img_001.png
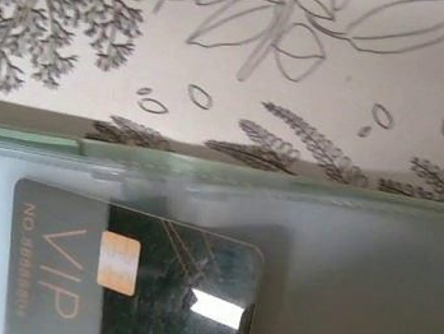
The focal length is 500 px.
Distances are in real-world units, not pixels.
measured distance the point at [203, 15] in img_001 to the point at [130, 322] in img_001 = 61 mm
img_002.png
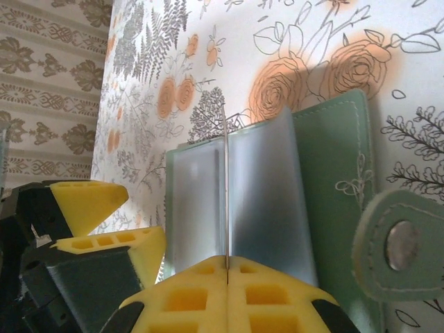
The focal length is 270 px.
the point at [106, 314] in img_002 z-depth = 141 mm
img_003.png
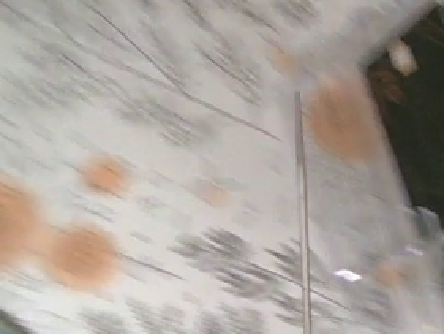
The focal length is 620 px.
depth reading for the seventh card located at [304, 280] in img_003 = 271 mm
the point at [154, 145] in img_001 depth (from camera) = 102 mm
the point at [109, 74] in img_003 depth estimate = 305 mm
